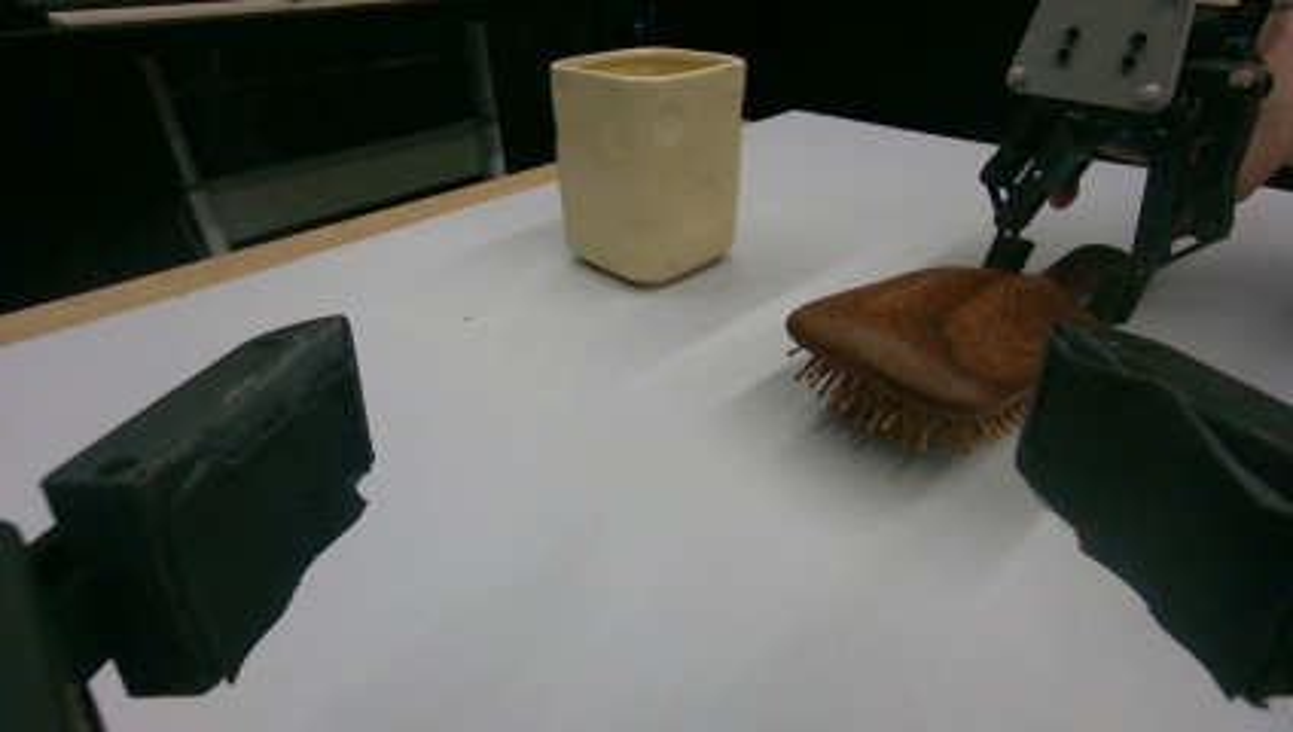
narrower than 4.1 centimeters, the cup? Yes or no?
No.
What is the depth value of the brush? Use centimeters. Digits only.
24.6
